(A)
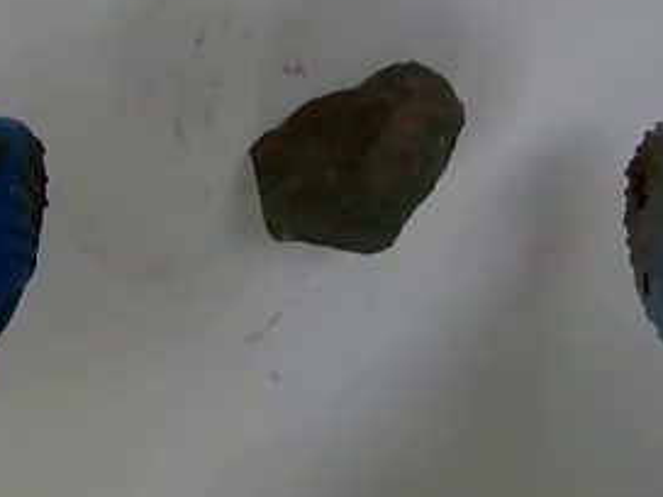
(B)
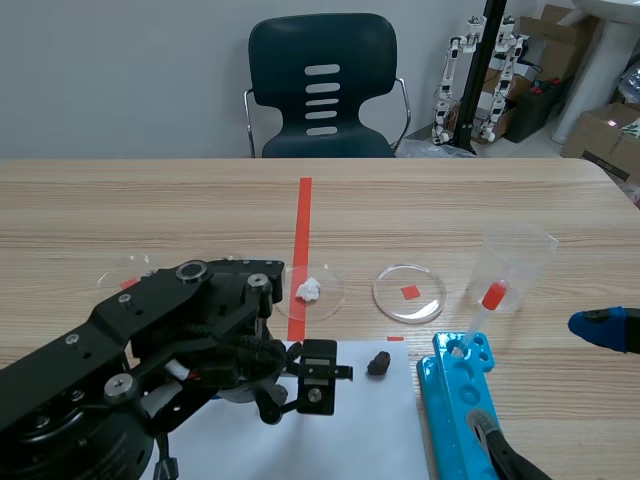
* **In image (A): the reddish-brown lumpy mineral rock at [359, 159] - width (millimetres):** 29
